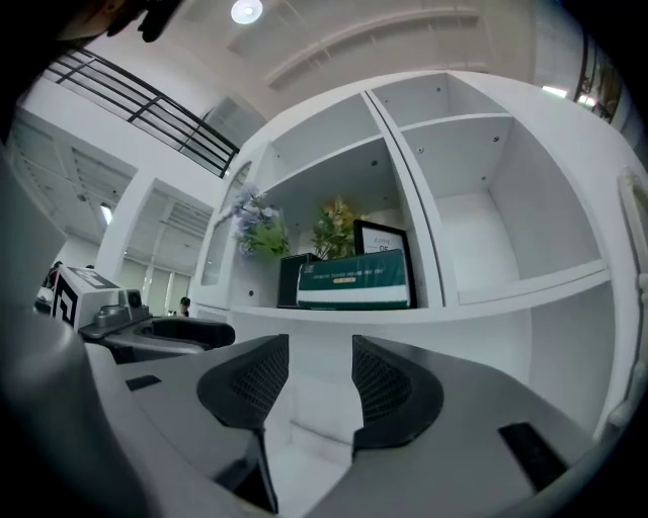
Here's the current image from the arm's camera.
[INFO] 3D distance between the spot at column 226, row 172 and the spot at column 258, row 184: 2.180 m
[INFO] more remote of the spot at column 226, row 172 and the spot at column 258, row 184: the spot at column 226, row 172
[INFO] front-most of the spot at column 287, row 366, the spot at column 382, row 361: the spot at column 382, row 361
